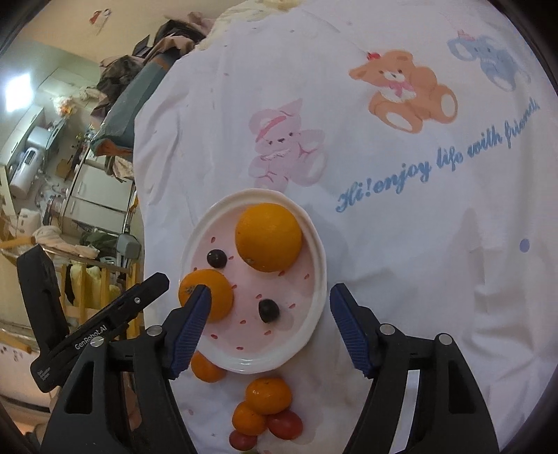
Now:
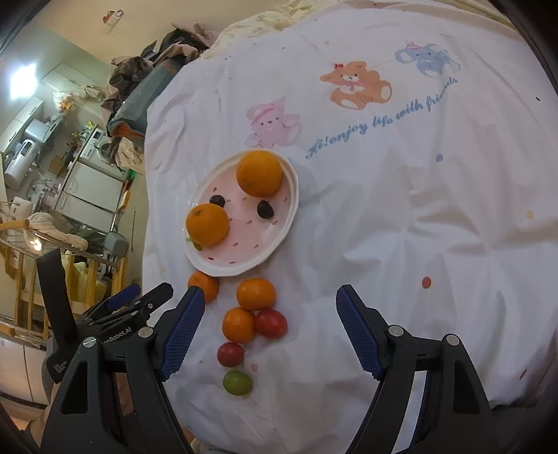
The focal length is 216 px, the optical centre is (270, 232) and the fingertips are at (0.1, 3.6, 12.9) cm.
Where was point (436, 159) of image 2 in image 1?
[521, 247]
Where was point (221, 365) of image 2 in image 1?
[233, 447]
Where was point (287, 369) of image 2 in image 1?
out of view
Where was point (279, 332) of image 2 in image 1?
[293, 436]
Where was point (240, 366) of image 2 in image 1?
[253, 449]
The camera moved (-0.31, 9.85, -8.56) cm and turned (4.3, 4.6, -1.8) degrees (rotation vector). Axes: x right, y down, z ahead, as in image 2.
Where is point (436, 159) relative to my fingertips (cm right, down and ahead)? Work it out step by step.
In image 1: (521, 247)
Lens distortion: too large to triangulate
Depth ≈ 17.3 cm
Right of the camera ≈ 18.2 cm
Down from the camera ≈ -7.9 cm
Offset = (right, down, depth) − fingertips = (18.2, -7.9, 17.3) − (0.1, 3.6, 12.9) = (18.1, -11.5, 4.4) cm
Between the fingers? no
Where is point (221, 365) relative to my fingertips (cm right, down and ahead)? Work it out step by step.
In image 1: (233, 447)
Lens distortion: too large to triangulate
Depth ≈ 22.3 cm
Right of the camera ≈ -6.0 cm
Down from the camera ≈ 16.2 cm
Offset = (right, down, depth) − fingertips = (-6.0, 16.2, 22.3) − (0.1, 3.6, 12.9) = (-6.1, 12.6, 9.4) cm
Between the fingers? no
